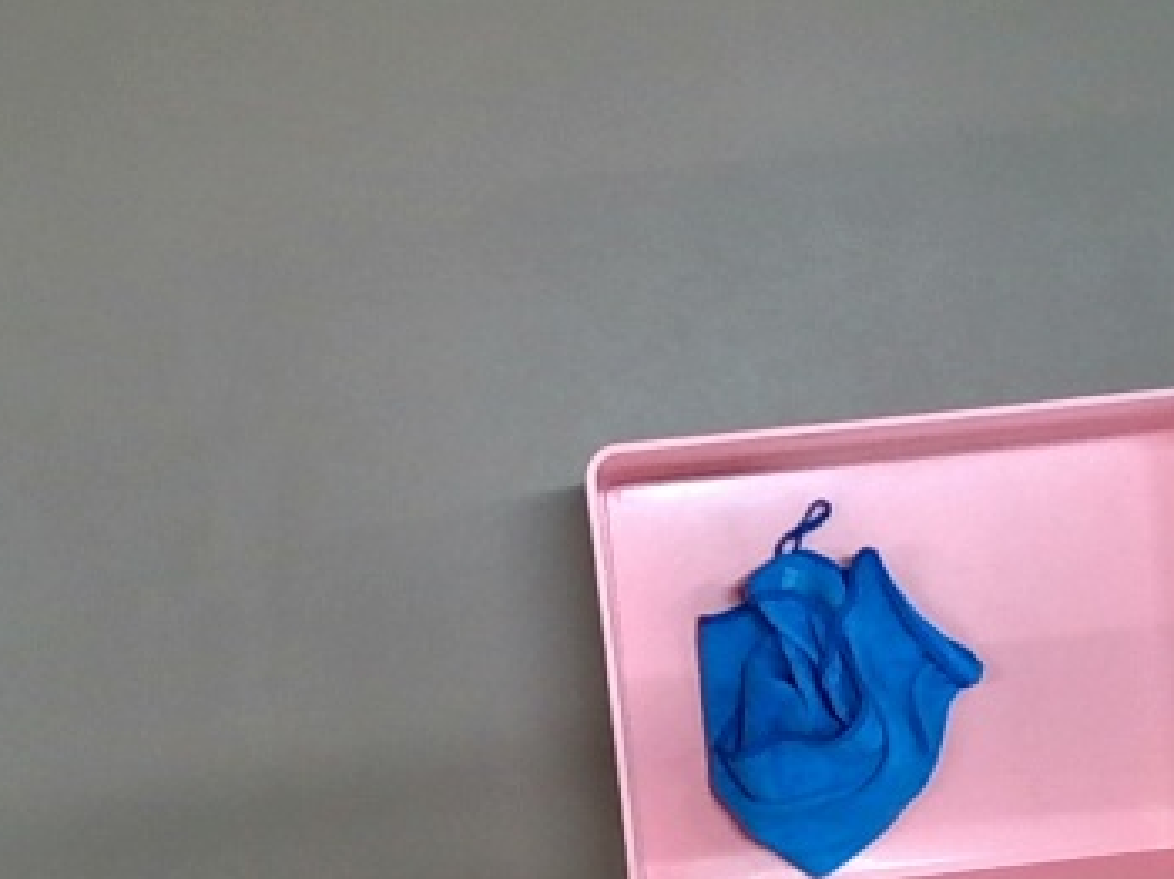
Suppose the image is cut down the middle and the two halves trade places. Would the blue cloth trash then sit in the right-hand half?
no
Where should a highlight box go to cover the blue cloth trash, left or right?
right
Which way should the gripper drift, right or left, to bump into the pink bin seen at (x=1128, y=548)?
right
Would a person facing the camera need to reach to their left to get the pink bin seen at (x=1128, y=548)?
yes
